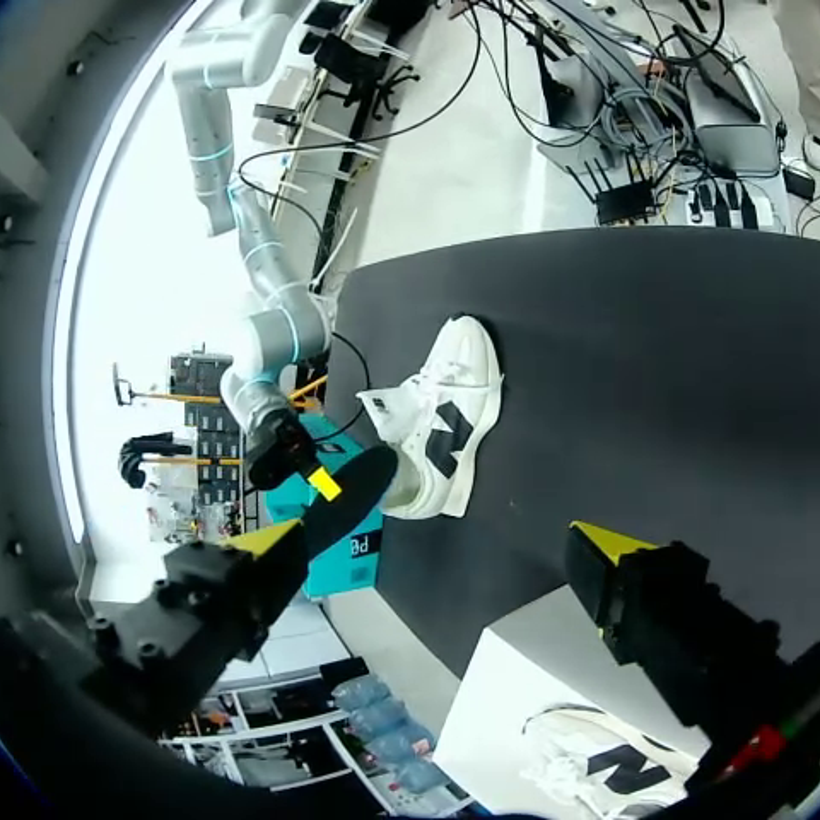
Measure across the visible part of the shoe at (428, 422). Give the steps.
Actual size ~ 15.7 cm
Endpoints: (378, 433), (499, 408)
Size in the image = sqrt((499 - 378)**2 + (433 - 408)**2) = 124 px
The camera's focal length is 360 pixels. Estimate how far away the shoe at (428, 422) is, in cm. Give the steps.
Depth = focal length * actual size / size in the image = 360 * 15.7 / 124 = 45.6 cm
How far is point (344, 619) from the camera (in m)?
2.67
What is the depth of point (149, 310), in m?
2.33
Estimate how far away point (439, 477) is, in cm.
45.4
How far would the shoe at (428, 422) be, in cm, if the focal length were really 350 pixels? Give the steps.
Depth = focal length * actual size / size in the image = 350 * 15.7 / 124 = 44.3 cm
